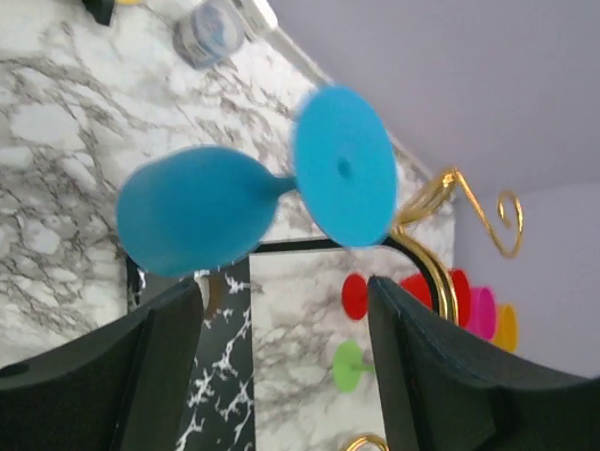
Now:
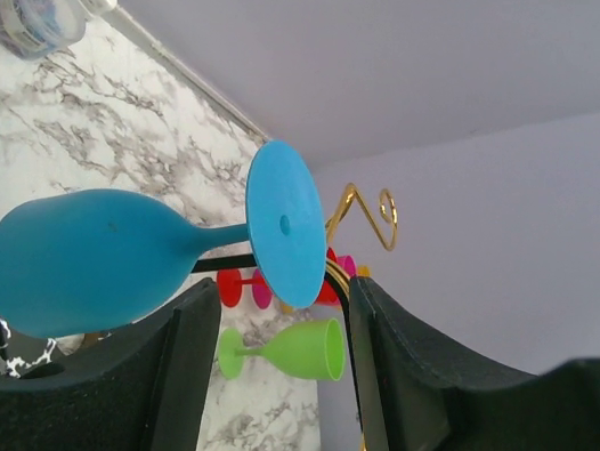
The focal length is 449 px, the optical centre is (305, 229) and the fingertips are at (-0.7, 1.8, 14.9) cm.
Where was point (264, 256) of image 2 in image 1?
[312, 196]
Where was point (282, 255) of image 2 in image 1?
[338, 200]
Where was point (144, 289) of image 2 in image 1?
[225, 229]
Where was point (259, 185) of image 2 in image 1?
[317, 122]
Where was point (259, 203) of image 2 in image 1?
[315, 138]
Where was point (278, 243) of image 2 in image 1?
[335, 187]
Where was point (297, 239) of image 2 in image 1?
[360, 187]
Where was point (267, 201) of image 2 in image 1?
[325, 140]
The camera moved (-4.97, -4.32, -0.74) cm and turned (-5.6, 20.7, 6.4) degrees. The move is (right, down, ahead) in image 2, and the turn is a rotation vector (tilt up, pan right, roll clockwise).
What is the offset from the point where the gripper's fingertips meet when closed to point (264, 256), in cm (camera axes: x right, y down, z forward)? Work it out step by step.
In image 1: (312, 196)
Lens distortion: small
Corrected for the turn = (312, 196) rotated by (5.6, -20.7, -6.4) degrees = (136, 156)
Shift in x = 136 - 264 = -128 px
Pixels from centre = 136 - 305 = -169 px
Depth = (focal length × move right - pixels from centre × move ahead) / shift = (449 × (-4.97) - (-169) × (-0.74)) / (-128) = (-2231.53 - 125.06) / (-128) = -2356.59 / (-128) = 18.4 cm
Right of the camera = (x - centre x) × depth / focal length = (264 - 305) × 18.4 / 449 = -1.7 cm
Down from the camera = (y - centre y) × depth / focal length = (256 - 229) × 18.4 / 449 = 1.1 cm
Offset = (right, down, depth) - fingertips = (-1.7, 1.1, 18.4) - (-0.7, 1.8, 14.9) = (-1.0, -0.7, 3.5) cm
If I closed now, would that point be between the fingertips? no
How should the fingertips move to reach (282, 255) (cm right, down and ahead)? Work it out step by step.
In image 1: (338, 200)
Lens distortion: small
Corrected for the turn = (338, 200) rotated by (5.6, -20.7, -6.4) degrees = (165, 159)
Shift in x = 165 - 282 = -117 px
Pixels from centre = 165 - 305 = -140 px
Depth = (focal length × move right - pixels from centre × move ahead) / shift = (449 × (-4.97) - (-140) × (-0.74)) / (-117) = (-2231.53 - 103.6) / (-117) = -2335.13 / (-117) = 20.0 cm
Right of the camera = (x - centre x) × depth / focal length = (282 - 305) × 20.0 / 449 = -1.0 cm
Down from the camera = (y - centre y) × depth / focal length = (255 - 229) × 20.0 / 449 = 1.2 cm
Offset = (right, down, depth) - fingertips = (-1.0, 1.2, 20.0) - (-0.7, 1.8, 14.9) = (-0.3, -0.6, 5.1) cm
If I closed now, would that point be between the fingertips? no
